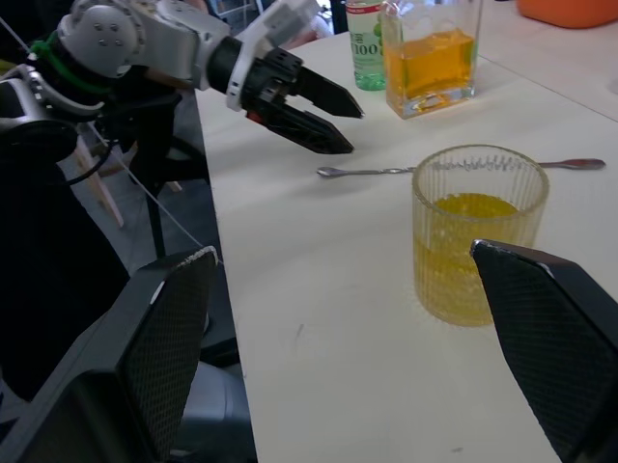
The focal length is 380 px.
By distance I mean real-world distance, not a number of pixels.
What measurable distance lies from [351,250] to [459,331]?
0.338 feet

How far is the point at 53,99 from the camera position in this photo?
1.074 ft

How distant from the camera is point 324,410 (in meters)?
0.222

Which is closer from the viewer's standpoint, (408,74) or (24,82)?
(24,82)

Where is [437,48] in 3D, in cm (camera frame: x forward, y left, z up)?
(40.2, -13.8, 19.1)

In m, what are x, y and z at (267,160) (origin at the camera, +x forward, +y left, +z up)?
(0.427, 0.045, 0.076)

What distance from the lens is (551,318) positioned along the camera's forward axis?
0.232 ft

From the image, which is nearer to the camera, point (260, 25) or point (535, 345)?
point (535, 345)

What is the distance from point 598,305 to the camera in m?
0.065

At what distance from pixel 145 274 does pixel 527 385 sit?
8.2cm

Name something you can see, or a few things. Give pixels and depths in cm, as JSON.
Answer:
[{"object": "juice bottle", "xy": [367, 43], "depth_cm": 46.8}]

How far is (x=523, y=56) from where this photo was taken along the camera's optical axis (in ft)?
1.660

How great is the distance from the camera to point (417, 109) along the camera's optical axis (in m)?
0.438

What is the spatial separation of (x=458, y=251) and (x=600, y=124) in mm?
285

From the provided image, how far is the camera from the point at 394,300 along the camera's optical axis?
10.55 inches

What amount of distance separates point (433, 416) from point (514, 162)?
151 millimetres

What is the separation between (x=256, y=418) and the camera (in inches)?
8.87
